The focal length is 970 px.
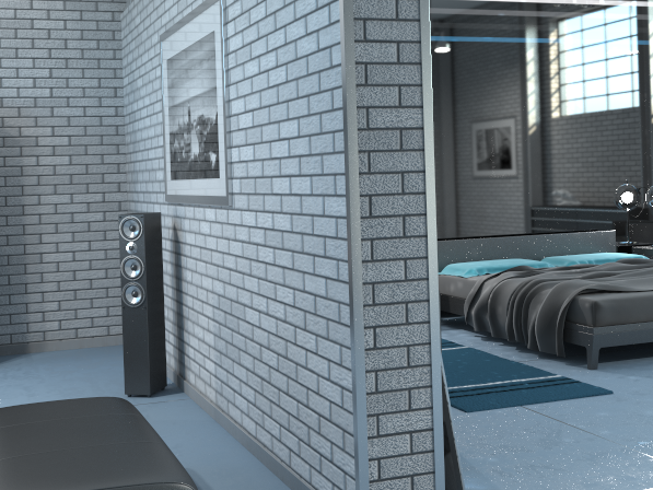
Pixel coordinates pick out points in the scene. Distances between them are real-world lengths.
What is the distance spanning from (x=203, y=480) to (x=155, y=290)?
5.99 feet

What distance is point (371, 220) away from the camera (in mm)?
3172

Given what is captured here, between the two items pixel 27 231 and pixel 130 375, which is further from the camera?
pixel 27 231

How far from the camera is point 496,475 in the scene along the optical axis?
3.97 meters

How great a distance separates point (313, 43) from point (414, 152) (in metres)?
0.55

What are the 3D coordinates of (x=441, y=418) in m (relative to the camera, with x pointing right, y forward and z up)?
(0.38, 3.29, -0.58)

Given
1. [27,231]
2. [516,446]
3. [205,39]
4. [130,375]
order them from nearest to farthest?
[516,446], [205,39], [130,375], [27,231]

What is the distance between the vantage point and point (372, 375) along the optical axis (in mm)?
3202

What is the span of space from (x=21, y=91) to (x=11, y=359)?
6.36 ft

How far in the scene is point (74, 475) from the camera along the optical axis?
9.76 ft

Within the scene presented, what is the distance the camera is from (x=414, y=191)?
3220 mm

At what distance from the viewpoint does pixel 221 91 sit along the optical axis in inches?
178

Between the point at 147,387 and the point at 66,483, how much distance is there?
8.72 feet

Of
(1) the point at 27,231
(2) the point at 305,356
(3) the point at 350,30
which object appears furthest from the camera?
(1) the point at 27,231

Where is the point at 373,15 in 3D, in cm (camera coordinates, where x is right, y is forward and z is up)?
(15, 314, 75)

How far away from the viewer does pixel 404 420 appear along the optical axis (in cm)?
325

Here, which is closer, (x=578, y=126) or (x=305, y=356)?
(x=305, y=356)

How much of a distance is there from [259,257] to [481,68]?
15.2ft

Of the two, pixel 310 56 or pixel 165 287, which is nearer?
pixel 310 56

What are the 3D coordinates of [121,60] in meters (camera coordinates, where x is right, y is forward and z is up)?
(-1.55, 7.27, 1.40)

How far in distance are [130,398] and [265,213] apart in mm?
2018

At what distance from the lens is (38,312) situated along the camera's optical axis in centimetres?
716

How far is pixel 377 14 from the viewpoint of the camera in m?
3.14
